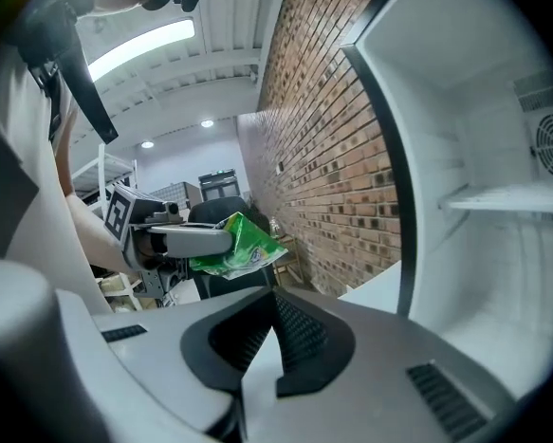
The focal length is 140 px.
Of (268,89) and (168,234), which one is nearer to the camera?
(168,234)

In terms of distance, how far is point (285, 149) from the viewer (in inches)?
49.18

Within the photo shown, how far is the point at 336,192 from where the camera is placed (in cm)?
74.6

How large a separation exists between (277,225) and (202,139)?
4.753 meters

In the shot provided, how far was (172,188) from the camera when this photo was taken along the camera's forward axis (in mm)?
2336

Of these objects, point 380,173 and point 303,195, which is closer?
point 380,173

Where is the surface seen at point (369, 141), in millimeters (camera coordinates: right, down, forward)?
(355, -299, 442)

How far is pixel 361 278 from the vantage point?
695mm

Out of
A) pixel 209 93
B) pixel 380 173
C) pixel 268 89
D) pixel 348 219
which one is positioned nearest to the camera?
pixel 380 173

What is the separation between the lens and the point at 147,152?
367.4 centimetres

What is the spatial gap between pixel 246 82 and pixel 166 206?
220.0cm

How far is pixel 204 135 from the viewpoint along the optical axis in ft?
13.928

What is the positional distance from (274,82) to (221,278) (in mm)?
1610

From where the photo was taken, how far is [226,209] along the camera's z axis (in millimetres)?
727

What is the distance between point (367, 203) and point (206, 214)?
0.774 meters

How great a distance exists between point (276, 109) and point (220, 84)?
3.407 feet

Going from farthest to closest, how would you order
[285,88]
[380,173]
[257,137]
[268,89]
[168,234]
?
[257,137] → [268,89] → [285,88] → [380,173] → [168,234]

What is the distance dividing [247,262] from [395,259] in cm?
60.5

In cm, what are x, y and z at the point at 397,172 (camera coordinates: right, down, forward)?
(12.6, -5.0, 11.8)

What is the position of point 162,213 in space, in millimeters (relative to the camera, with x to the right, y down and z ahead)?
(-155, -9, 164)

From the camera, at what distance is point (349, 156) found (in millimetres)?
570

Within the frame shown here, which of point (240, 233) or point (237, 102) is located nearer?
point (240, 233)

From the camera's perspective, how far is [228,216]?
2.382ft
